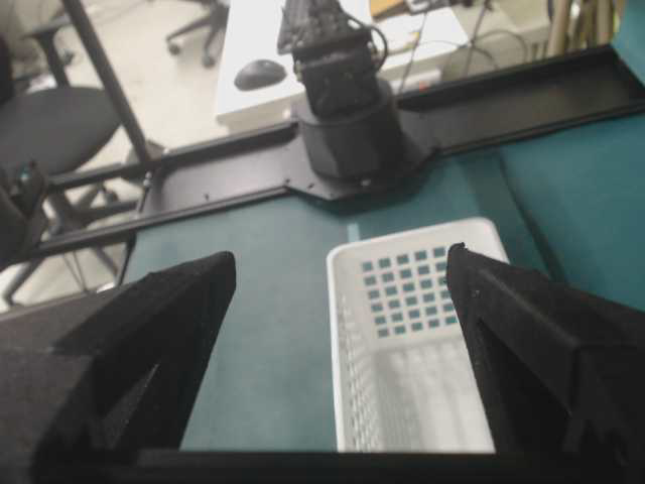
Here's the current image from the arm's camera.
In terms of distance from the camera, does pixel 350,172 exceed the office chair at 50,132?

No

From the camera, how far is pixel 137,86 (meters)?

Roughly 3.427 meters

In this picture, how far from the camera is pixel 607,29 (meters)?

Roughly 1.035 meters

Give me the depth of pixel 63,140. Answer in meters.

Roughly 1.869 meters

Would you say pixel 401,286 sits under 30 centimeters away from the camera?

No

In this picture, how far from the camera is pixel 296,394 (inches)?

Roughly 23.7 inches

